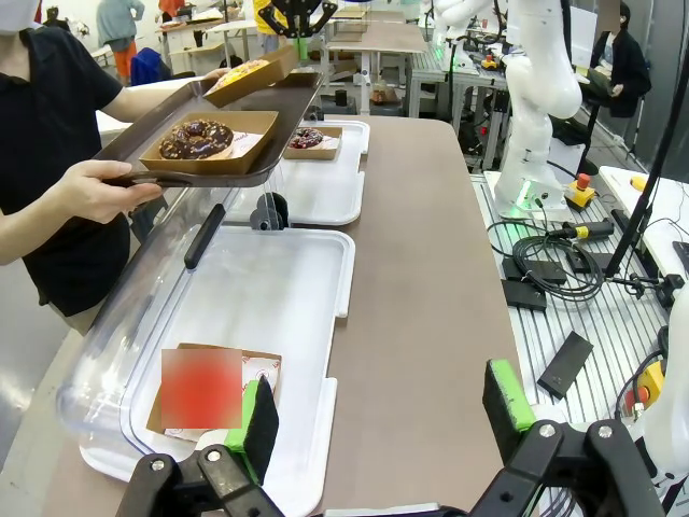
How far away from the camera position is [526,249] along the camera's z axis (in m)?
0.872

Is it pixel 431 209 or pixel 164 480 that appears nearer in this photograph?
pixel 164 480

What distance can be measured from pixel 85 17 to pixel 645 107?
5.745 metres

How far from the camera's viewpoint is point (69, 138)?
0.539 meters

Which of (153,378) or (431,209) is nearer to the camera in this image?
(153,378)

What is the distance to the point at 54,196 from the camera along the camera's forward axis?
36.7 cm

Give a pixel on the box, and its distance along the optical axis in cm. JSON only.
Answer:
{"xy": [253, 77], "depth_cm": 52.5}

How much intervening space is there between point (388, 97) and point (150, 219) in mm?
1837

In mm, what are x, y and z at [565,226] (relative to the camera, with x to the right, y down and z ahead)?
(574, -97, 897)

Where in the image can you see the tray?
(204, 172)

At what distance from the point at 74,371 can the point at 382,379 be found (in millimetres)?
358

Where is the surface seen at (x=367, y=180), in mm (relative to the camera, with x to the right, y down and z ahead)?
(51, -180, 827)

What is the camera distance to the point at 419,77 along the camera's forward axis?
2.129 meters

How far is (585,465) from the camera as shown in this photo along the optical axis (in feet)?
0.256

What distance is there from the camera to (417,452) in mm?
409

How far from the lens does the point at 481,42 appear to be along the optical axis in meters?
2.436

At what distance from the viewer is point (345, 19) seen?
2.036 meters

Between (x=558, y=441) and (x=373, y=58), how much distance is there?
2422 millimetres

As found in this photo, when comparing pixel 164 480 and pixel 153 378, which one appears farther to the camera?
pixel 153 378
